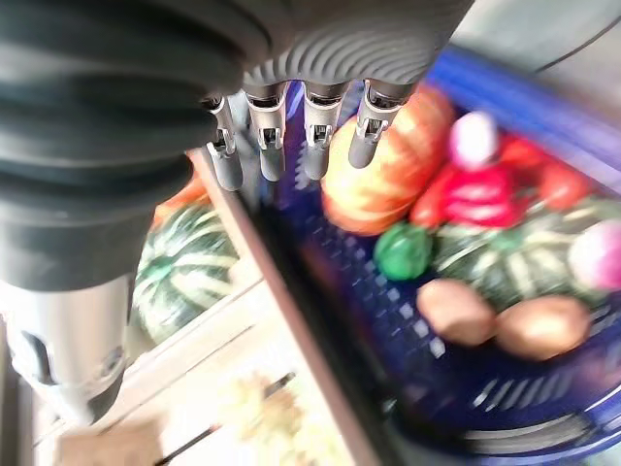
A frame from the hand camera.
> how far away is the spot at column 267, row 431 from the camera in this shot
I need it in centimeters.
38.8 cm
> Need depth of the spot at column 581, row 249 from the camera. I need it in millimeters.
336 mm
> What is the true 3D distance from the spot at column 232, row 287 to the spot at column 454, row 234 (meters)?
0.314 m
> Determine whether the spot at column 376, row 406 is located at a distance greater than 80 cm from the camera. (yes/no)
no
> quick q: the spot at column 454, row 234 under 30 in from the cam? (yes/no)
yes
